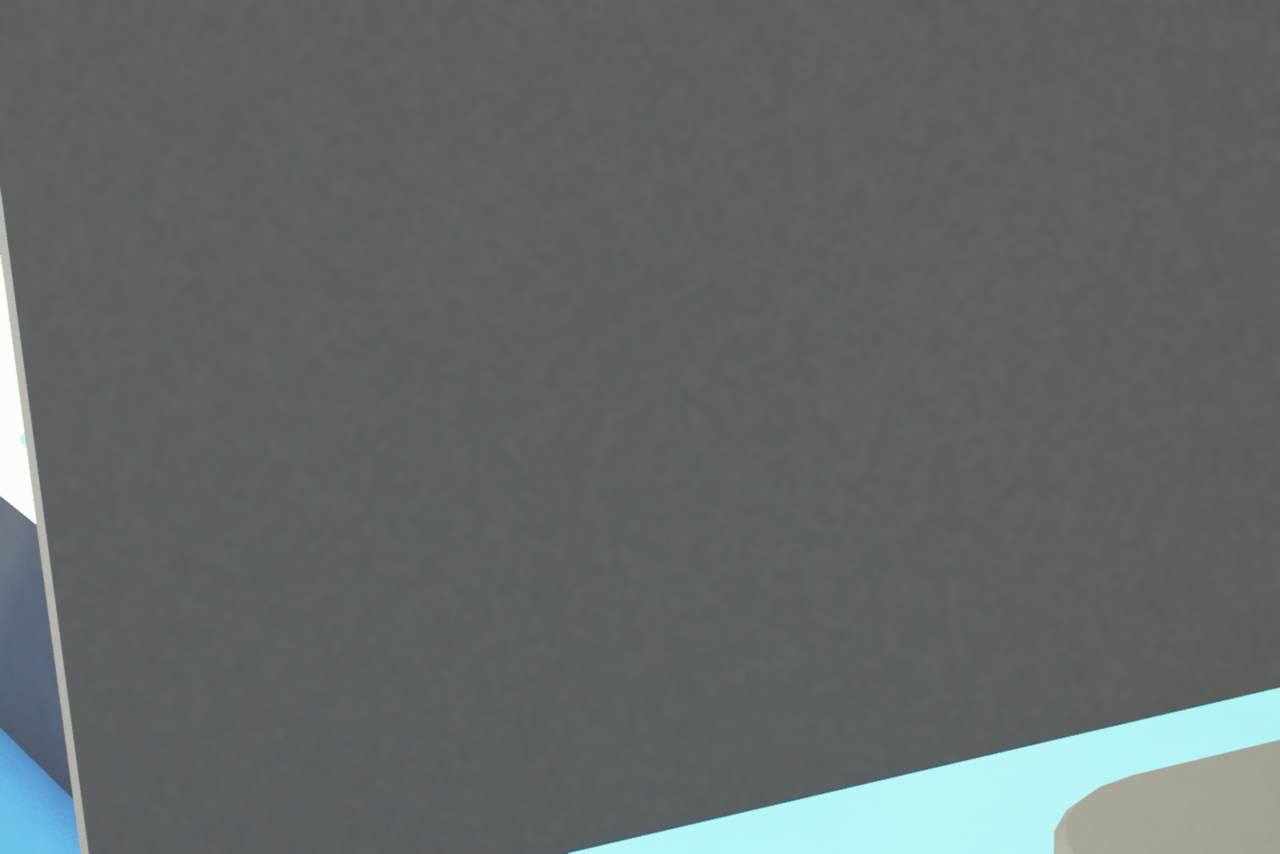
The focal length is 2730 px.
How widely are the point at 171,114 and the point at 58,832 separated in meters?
1.840

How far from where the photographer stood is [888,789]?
19.87 inches

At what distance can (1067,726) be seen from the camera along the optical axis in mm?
365

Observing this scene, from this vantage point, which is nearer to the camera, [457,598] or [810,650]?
[457,598]

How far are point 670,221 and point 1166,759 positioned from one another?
0.757ft

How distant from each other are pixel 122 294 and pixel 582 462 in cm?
6.0

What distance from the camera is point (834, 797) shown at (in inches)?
19.79

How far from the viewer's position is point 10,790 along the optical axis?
2.124 meters

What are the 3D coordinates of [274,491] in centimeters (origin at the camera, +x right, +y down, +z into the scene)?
(-4.2, 0.7, 31.2)

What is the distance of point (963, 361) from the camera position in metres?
0.340

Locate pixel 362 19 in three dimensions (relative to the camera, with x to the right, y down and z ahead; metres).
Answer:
(-0.030, -0.044, 0.297)

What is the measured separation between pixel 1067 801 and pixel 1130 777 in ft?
0.056

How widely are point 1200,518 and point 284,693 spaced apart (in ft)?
0.409

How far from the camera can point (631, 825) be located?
1.132ft

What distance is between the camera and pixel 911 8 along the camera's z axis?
32.1 centimetres

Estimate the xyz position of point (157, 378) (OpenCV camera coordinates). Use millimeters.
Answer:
(-54, -5, 303)

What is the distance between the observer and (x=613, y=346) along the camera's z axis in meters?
0.322

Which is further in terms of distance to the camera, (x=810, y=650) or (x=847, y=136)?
(x=810, y=650)

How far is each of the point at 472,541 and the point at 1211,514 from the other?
0.339 feet

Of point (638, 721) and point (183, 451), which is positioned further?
point (638, 721)

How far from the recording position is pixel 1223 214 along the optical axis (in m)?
0.347
